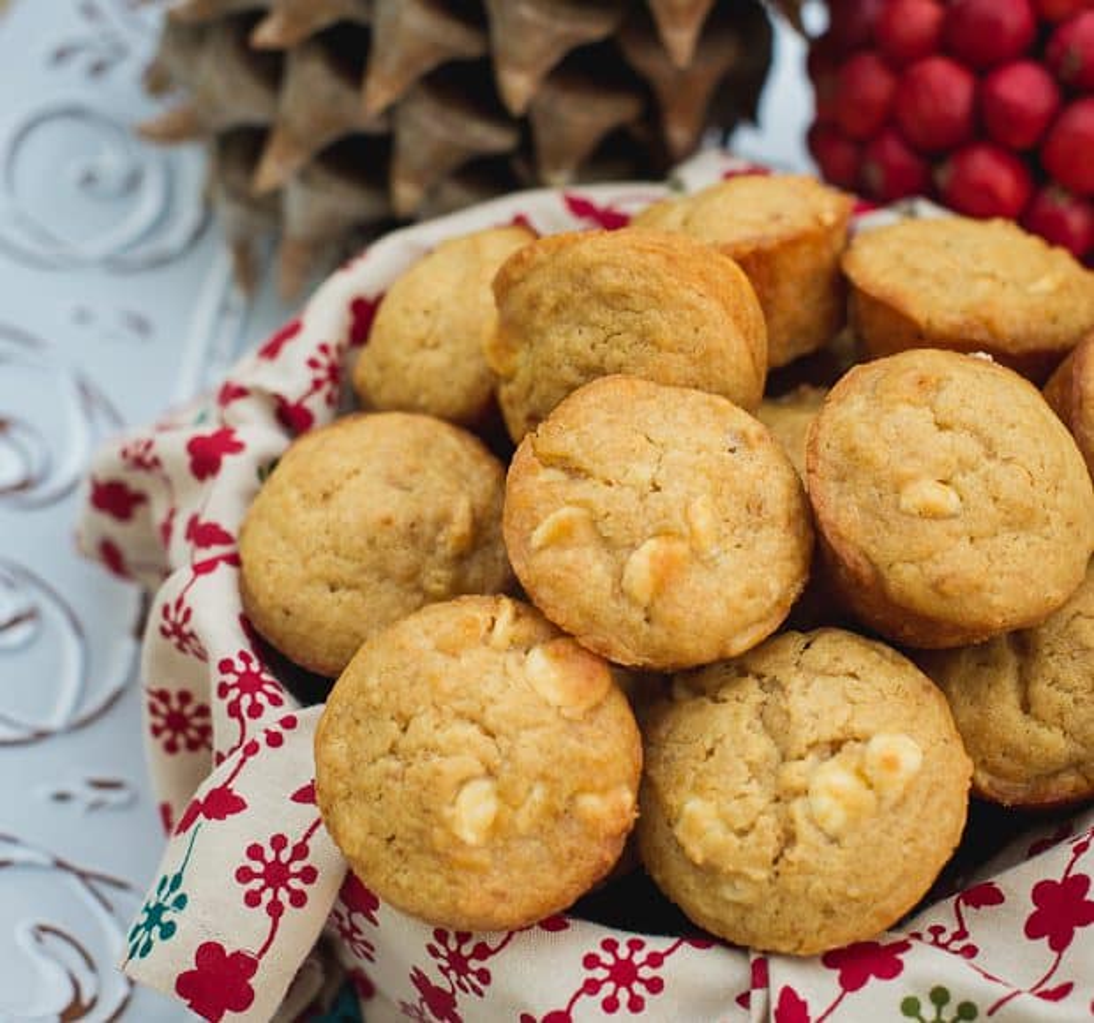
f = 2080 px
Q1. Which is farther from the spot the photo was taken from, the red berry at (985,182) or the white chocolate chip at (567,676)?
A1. The red berry.

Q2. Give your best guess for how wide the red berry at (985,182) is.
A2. About 1.9 cm.

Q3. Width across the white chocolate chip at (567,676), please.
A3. About 0.9 cm.

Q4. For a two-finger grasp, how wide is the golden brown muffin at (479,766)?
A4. About 4.6 cm.

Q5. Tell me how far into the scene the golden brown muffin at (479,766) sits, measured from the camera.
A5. About 28.8 cm.

